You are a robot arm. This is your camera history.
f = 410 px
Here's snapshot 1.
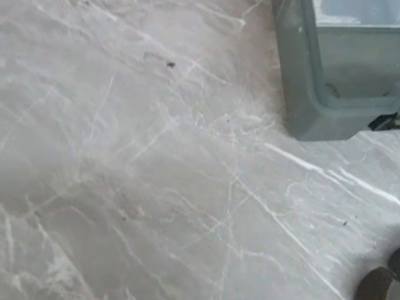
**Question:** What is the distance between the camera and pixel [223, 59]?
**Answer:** 22.3 cm

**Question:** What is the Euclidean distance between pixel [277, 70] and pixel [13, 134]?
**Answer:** 13.5 cm

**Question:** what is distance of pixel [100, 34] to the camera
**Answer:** 22.0 cm

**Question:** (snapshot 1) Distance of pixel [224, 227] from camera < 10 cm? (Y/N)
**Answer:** N

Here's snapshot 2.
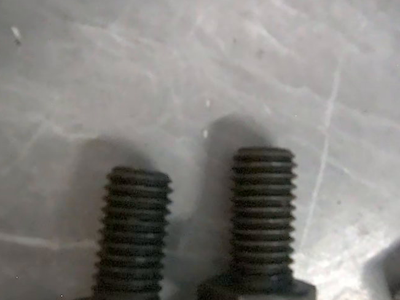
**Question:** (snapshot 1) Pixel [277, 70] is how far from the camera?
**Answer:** 22.4 cm

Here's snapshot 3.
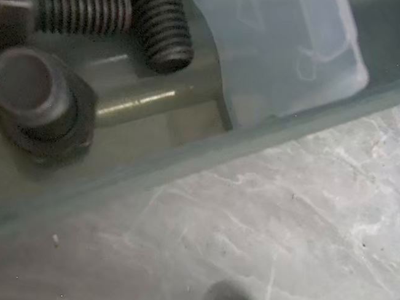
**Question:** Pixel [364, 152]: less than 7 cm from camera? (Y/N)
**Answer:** N

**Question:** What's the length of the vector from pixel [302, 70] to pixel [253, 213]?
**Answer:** 5.3 cm

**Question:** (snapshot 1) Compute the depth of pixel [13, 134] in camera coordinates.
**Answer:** 19.8 cm

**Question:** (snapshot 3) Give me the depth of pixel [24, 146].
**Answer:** 10.0 cm

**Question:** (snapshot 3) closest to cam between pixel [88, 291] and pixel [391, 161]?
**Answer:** pixel [88, 291]

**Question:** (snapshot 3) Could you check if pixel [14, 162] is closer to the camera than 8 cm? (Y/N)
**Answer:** N

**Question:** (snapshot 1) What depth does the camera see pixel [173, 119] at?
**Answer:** 20.9 cm

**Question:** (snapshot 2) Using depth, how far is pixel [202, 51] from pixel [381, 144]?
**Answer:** 4.5 cm

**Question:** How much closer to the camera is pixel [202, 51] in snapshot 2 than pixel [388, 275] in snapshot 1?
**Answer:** 8.7 cm

